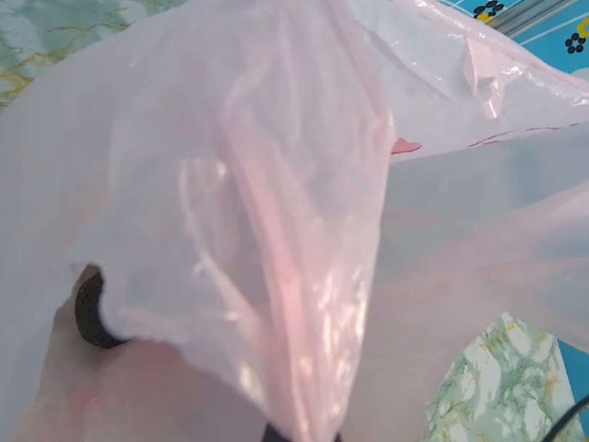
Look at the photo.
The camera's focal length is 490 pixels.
Between the spot at pixel <514, 21> and the spot at pixel <523, 359>, the object deeper in the scene is the spot at pixel <514, 21>.
The spot at pixel <444, 402> lies at a distance from the spot at pixel <514, 21> of about sixty-three centimetres.
A string stretched from the spot at pixel <539, 38> to the spot at pixel <523, 359> would measure fifty-one centimetres.
